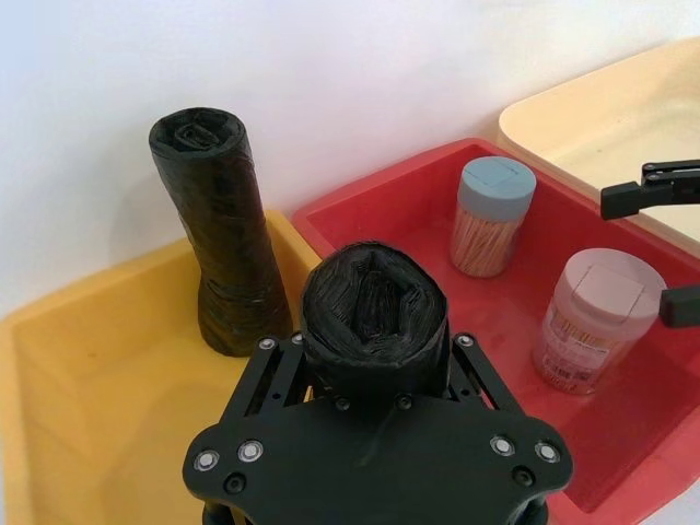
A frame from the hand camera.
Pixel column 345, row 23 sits 10 in from the camera.
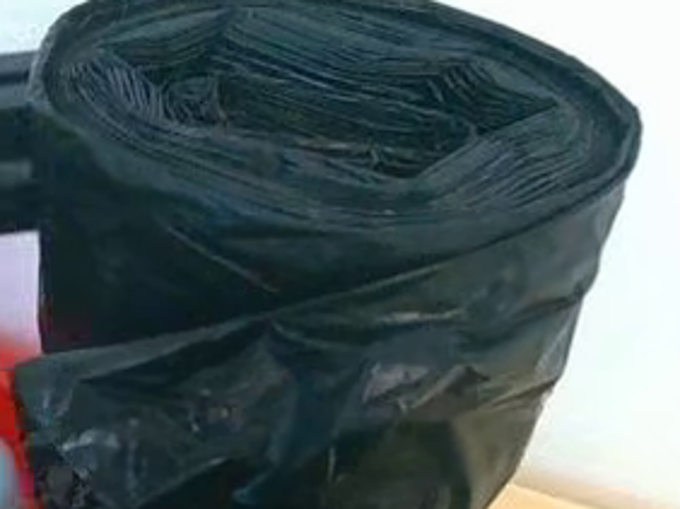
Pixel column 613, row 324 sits 10 in from the camera.
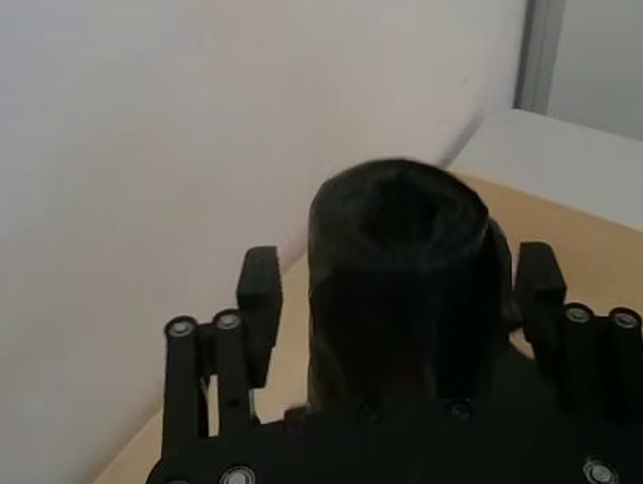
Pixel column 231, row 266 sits 13 in from the camera.
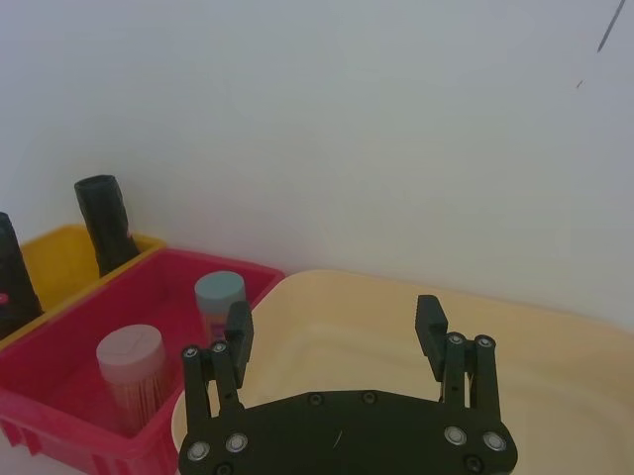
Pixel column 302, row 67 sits 14 in from the camera.
